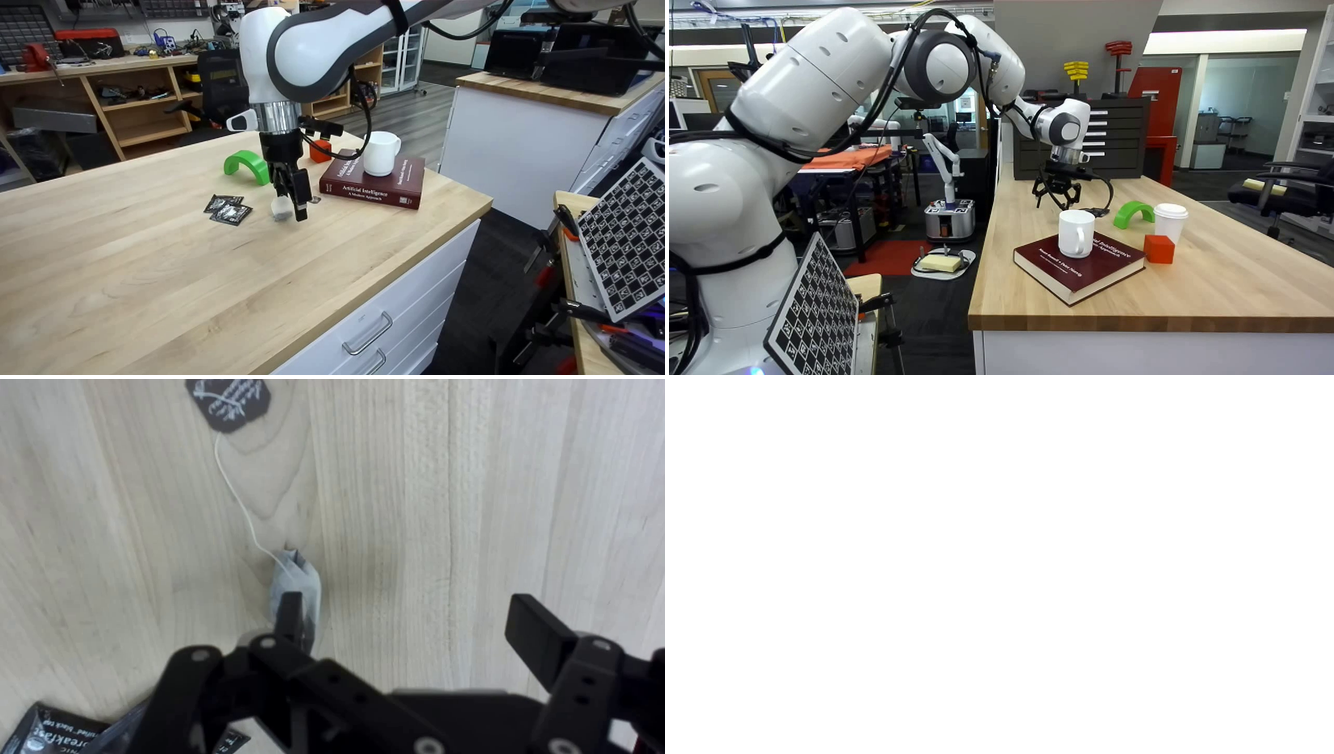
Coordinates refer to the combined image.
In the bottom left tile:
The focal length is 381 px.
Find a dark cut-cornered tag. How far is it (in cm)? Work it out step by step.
Location: (230, 404)
Opposite edges: (198, 406), (269, 406)
Span in pixels = 269 - 198 = 71 px
True span ≈ 2.8 cm
Distance = focal length · true span / span in pixels = 381 · 2.8 / 71 = 15.0 cm
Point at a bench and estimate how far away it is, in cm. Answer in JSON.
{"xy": [440, 514], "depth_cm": 19.3}
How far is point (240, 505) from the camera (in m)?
0.171
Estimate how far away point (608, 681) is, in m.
0.092
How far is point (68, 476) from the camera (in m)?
0.153
